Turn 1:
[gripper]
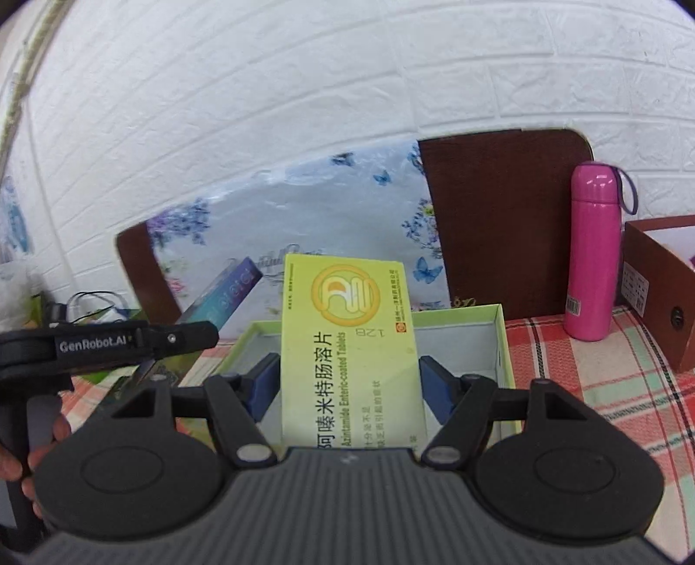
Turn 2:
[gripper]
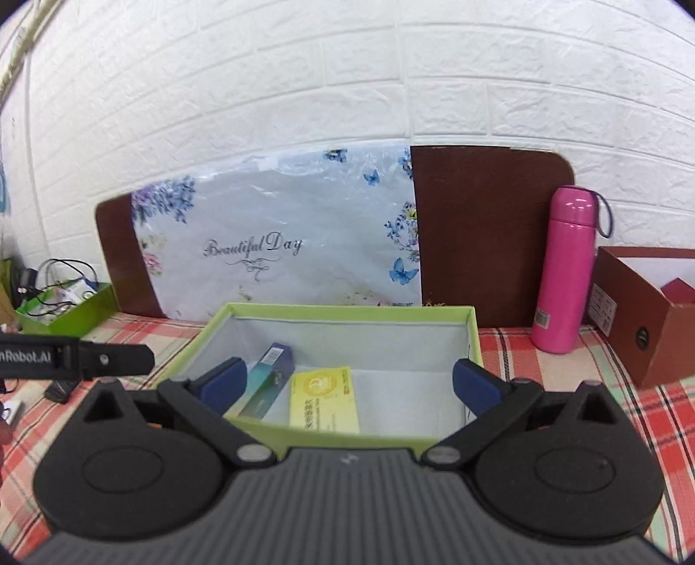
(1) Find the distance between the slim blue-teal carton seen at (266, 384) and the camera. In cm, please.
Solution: Approximately 32.2 centimeters.
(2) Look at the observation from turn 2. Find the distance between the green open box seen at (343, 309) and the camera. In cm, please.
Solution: Roughly 33.7 centimeters.
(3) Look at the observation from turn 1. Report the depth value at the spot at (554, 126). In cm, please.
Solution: Approximately 29.5 centimeters.
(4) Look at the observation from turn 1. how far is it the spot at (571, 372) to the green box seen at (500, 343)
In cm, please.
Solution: Best guess: 11.5 centimeters.
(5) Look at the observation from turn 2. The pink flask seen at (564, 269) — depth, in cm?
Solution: The pink flask seen at (564, 269) sits about 30.9 centimeters away.
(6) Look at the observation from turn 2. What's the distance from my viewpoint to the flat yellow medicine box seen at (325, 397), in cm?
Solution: It's about 31.3 centimeters away.
